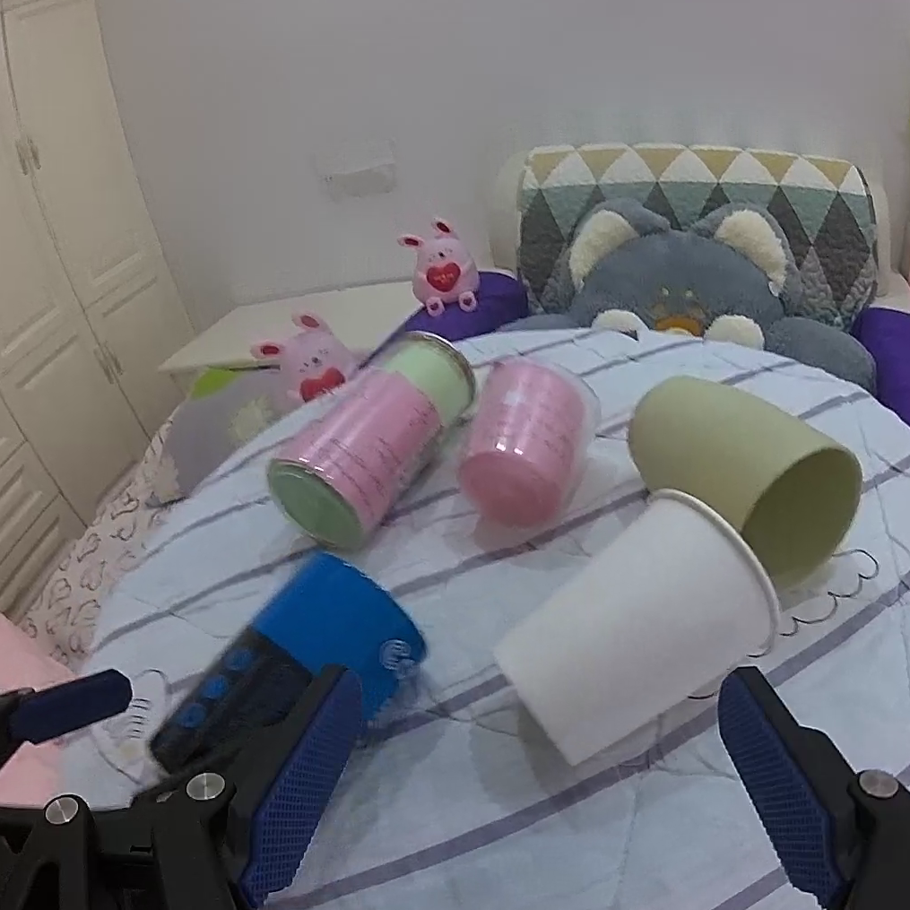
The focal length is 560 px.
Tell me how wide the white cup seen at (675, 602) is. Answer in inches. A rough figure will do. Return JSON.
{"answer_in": 2}
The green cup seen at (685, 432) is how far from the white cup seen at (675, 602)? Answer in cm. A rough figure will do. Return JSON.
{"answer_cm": 9}
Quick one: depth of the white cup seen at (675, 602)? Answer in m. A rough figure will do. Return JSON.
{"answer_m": 0.17}
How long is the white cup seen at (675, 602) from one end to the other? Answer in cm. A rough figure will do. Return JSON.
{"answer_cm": 9}
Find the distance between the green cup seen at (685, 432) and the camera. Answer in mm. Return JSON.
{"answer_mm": 232}
